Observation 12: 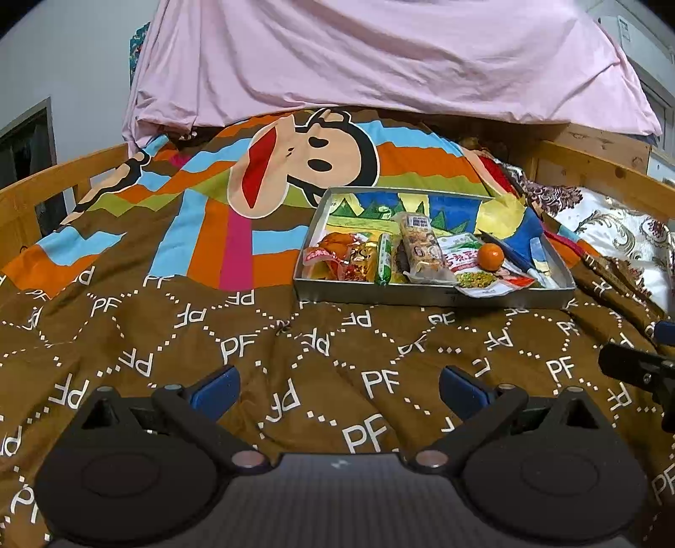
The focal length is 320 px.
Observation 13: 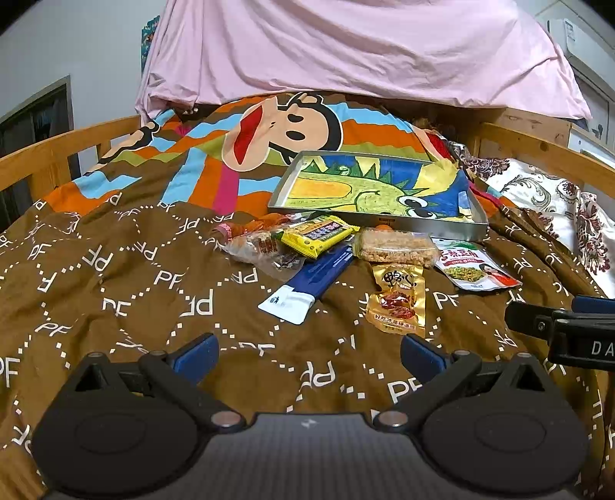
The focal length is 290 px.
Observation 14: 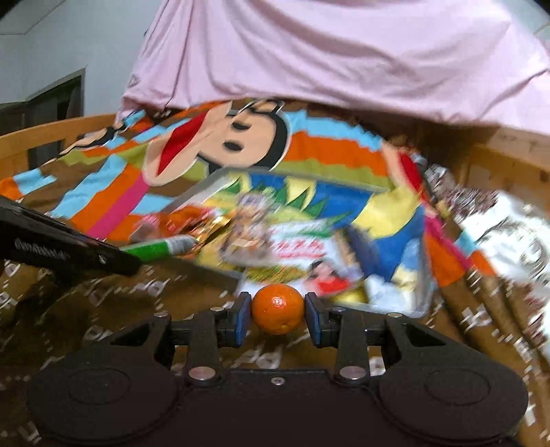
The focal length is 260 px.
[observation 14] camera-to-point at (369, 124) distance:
61.3cm
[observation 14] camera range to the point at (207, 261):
28.8cm
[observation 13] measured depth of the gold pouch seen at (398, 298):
28.7cm
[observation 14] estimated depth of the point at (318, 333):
10.0cm
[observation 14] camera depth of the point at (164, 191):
42.9cm
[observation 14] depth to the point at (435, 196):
39.7cm
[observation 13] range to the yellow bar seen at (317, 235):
34.3cm
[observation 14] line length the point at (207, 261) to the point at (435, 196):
39.2cm
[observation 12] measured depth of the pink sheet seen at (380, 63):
61.9cm
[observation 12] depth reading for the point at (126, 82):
75.1cm
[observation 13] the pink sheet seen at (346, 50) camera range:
68.4cm
